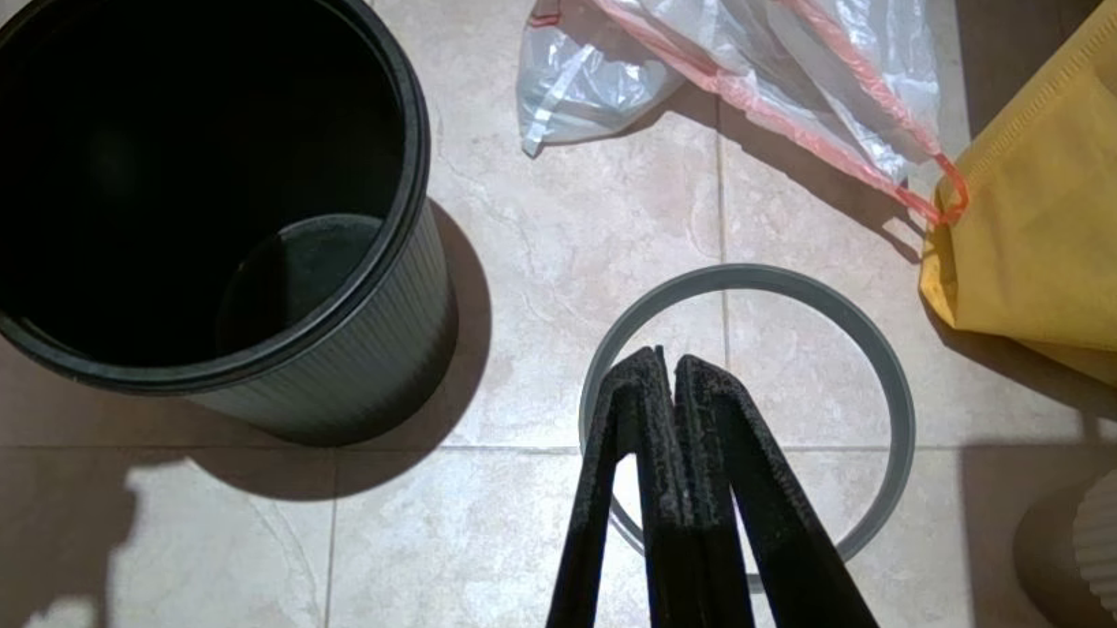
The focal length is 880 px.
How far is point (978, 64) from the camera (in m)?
0.72
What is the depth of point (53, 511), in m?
0.66
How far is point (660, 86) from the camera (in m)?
0.68
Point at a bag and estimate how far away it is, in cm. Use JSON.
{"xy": [777, 7], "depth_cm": 58.8}
